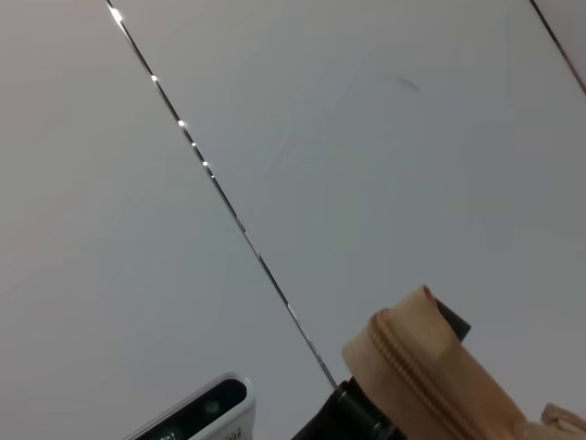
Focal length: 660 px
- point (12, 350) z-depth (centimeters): 67.8
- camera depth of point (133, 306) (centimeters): 68.1
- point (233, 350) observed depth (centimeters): 68.1
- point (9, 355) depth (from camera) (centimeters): 67.8
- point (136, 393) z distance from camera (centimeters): 67.8
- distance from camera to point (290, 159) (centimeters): 69.2
